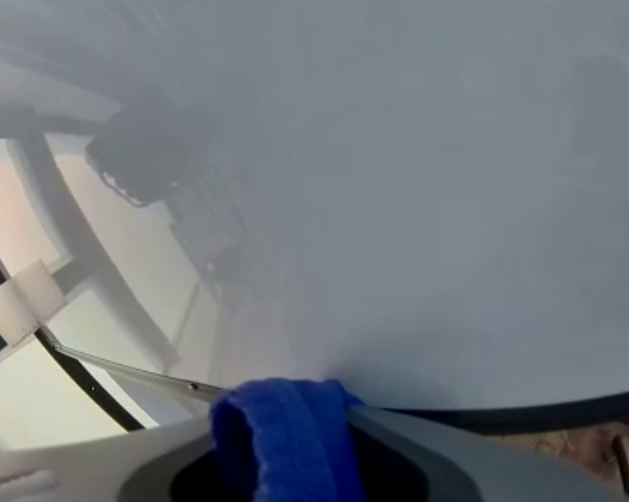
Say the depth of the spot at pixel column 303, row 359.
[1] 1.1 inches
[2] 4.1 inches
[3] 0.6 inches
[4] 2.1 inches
[2]
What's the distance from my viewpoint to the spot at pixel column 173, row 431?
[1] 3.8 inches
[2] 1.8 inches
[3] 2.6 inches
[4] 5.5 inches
[3]
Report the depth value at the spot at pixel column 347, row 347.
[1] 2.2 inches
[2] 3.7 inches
[2]
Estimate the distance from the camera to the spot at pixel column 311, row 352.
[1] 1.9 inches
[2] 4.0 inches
[2]
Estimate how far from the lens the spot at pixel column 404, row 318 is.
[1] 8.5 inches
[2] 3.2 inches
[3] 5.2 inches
[2]
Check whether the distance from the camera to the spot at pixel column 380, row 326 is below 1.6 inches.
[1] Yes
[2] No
[2]
